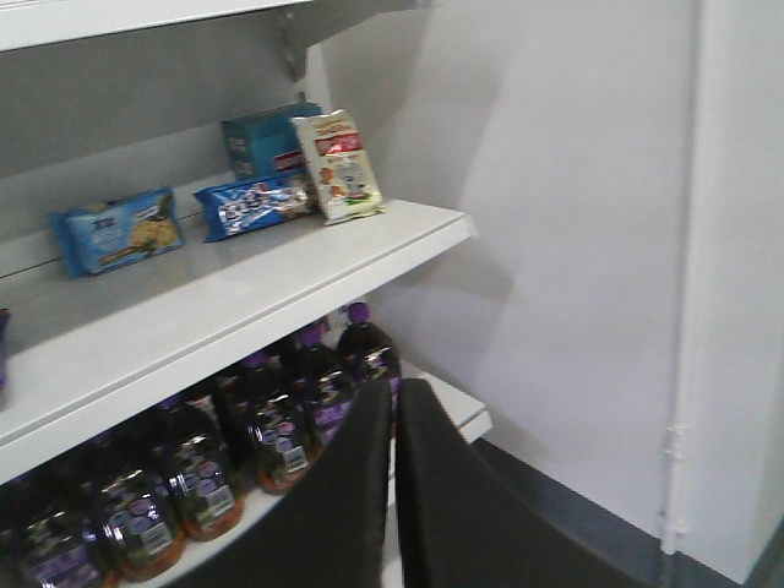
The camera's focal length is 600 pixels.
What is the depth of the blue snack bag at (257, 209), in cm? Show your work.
Real span ~ 6.9 cm
Endpoints: (251, 180), (262, 227)
Apparent span = sqrt((262 - 251)**2 + (227 - 180)**2) = 48 px
Depth = focal length * real span / apparent span = 600 * 6.9 / 48 = 86.2 cm
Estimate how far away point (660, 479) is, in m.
1.006
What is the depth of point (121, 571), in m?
0.700
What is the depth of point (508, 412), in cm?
119.4
